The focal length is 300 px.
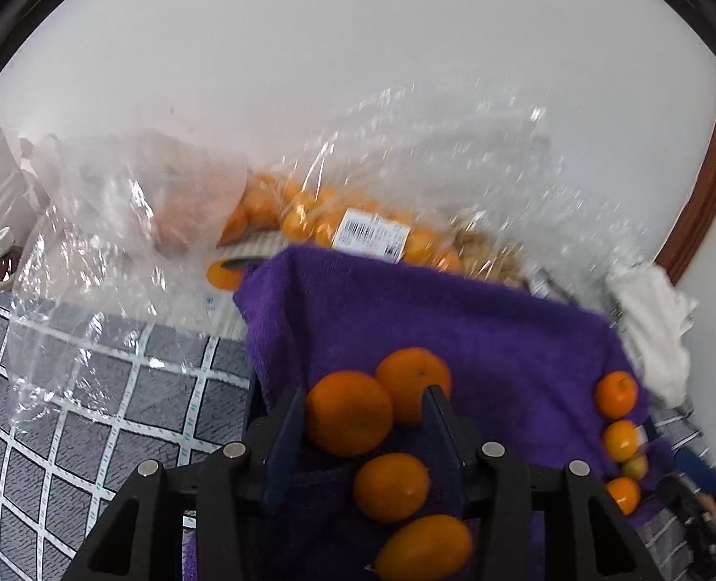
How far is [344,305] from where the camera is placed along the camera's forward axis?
0.645ft

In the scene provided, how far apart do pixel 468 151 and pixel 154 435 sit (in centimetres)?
35.2

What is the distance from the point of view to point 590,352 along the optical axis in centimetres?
23.3

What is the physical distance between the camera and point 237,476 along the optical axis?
6.3 cm

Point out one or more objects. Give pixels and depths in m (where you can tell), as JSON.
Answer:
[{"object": "checked cover", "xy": [73, 407]}, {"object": "orange", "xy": [350, 413], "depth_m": 0.117}]

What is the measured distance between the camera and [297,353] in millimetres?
157

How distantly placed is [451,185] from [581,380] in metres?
0.233

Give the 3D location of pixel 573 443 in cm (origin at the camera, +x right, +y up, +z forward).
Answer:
(16.0, -10.9, 16.0)

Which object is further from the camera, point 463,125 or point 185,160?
point 463,125

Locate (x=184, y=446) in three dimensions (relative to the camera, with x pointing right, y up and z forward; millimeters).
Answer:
(-84, -72, 112)

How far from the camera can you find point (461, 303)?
0.218 m

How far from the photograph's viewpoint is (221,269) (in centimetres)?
21.3

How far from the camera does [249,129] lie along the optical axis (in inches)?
11.04

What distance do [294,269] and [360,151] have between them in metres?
0.148

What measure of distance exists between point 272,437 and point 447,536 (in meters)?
0.083

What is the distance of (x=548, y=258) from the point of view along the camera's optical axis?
0.287m

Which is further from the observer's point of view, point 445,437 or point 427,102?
point 427,102

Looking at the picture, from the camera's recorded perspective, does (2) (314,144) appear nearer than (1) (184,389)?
No
